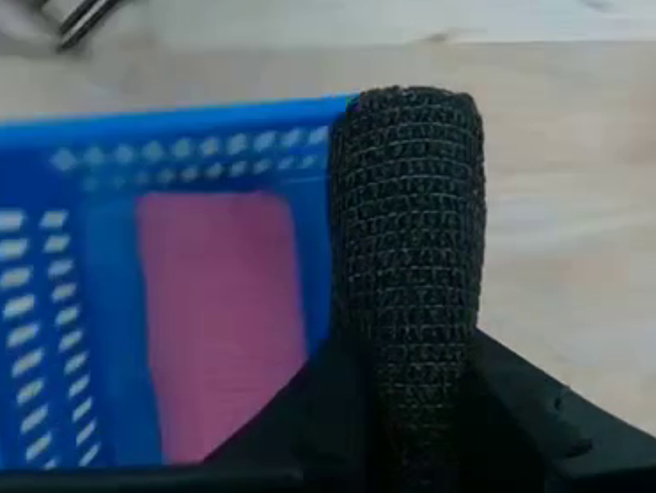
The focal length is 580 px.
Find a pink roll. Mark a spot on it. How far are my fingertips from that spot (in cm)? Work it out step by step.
Where the fingertips would meet: at (403, 338), depth ≈ 11.0 cm
Pink roll: at (217, 234), depth ≈ 16.7 cm
Ahead = object depth − fingertip depth = 16.7 − 11.0 = 5.7 cm
Right of the fingertips ≈ -4.9 cm
Down from the fingertips ≈ -2.0 cm
Total distance = √(ahead² + right² + down²) = √(5.7² + (-4.9)² + (-2.0)²) = 7.8 cm
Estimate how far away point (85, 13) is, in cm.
18.0
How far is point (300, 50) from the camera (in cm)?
19.5
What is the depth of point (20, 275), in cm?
14.7
